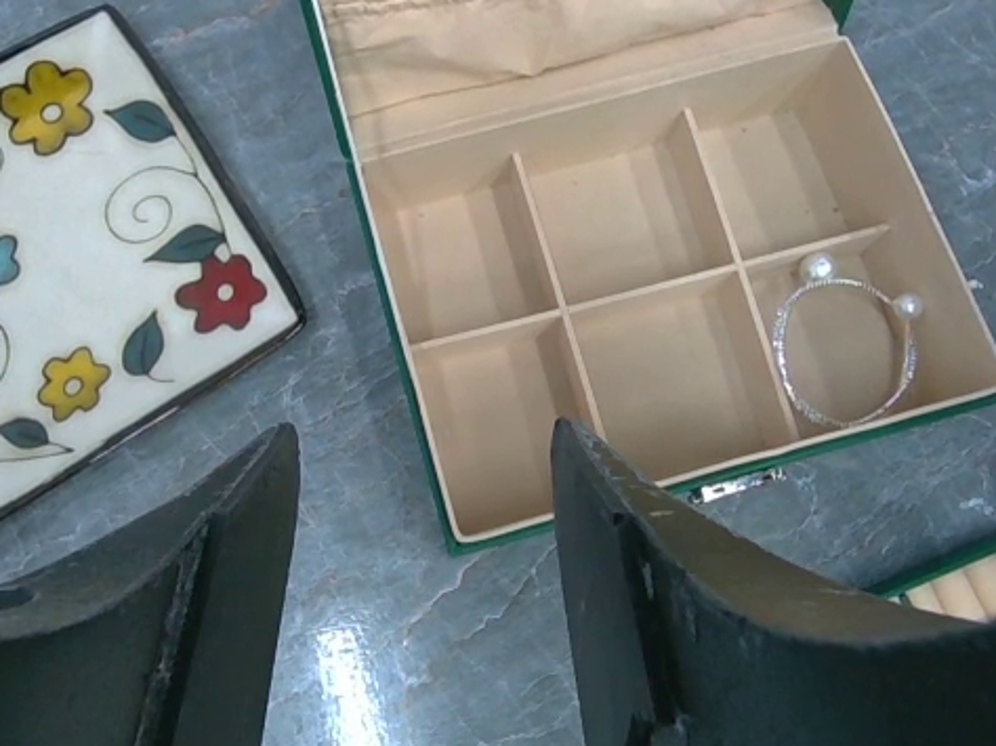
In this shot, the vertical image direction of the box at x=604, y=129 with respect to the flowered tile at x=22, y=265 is up.
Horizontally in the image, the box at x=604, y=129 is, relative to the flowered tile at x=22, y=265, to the right.
